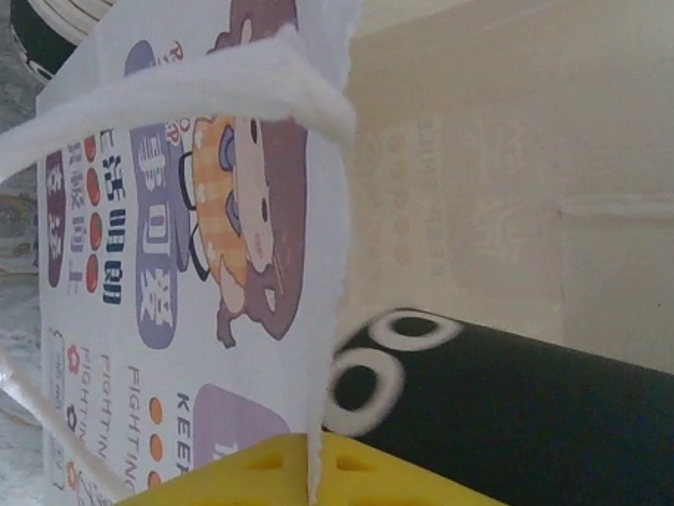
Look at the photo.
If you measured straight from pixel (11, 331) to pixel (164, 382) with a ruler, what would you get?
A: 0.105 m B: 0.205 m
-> B
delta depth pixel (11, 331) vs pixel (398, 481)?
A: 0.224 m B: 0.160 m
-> A
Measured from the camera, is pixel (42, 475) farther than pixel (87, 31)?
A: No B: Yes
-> B
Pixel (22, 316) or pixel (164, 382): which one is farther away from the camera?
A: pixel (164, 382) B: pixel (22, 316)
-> B
